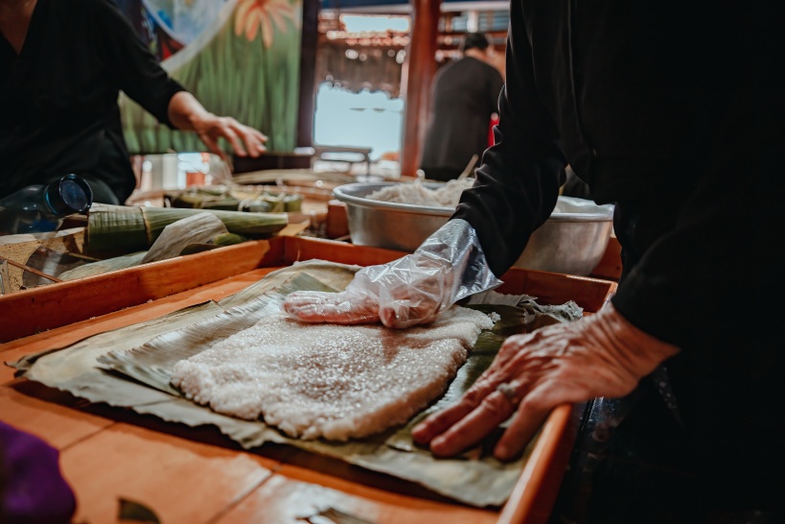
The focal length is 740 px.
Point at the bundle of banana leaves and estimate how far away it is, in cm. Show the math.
Location: (156, 219)
Edge pixels: (87, 228), (287, 219)
Apparent size = sqrt((287 - 87)^2 + (228 - 219)^2) = 200 px
True size: about 37.3 cm
Depth = focal length * true size / apparent size = 740 * 37.3 / 200 = 138.0 cm
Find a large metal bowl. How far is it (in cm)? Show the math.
Location: (542, 250)
Edge pixels: (346, 211), (607, 242)
Apparent size = sqrt((607 - 346)^2 + (242 - 211)^2) = 263 px
True size: about 47.9 cm
Depth = focal length * true size / apparent size = 740 * 47.9 / 263 = 134.8 cm
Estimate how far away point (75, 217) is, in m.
1.39
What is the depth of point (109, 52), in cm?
176.5
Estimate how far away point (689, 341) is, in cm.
81.9
